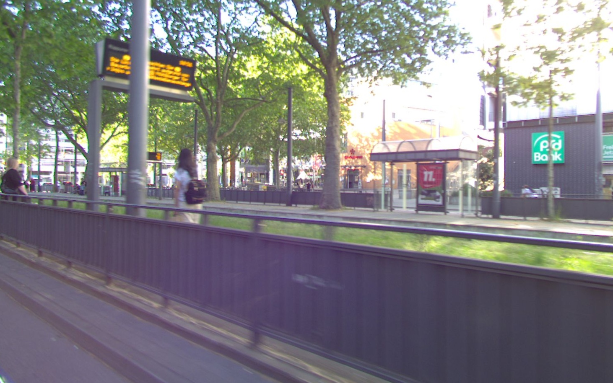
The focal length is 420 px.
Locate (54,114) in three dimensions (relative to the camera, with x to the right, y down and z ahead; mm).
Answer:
(-25982, -7792, 44732)

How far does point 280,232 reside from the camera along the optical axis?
41.0ft

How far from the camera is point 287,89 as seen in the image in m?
28.1

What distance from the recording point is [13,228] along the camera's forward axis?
8.35m

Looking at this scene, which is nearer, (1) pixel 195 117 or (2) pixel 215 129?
(2) pixel 215 129

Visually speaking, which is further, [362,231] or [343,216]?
[343,216]

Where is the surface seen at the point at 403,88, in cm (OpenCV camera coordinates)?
(556, -574, 2341)

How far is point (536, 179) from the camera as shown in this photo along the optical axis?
1371 inches

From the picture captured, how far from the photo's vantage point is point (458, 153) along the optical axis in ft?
50.5

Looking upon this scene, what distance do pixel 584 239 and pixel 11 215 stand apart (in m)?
12.4

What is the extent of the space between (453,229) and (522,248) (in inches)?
120

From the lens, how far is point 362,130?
6754cm

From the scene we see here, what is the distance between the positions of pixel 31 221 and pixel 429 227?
1000 cm

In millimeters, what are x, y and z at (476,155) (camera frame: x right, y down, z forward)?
(6829, -1413, 16389)

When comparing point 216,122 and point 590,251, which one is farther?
point 216,122

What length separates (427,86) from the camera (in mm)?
21084

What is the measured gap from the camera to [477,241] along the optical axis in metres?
11.1

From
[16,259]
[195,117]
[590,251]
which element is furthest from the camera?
[195,117]

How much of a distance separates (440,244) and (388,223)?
4155 mm

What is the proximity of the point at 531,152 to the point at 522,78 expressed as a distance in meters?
23.8

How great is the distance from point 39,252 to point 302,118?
3845cm

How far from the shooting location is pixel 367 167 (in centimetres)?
6728

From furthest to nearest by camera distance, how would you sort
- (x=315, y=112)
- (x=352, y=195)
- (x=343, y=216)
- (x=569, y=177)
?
1. (x=315, y=112)
2. (x=569, y=177)
3. (x=352, y=195)
4. (x=343, y=216)
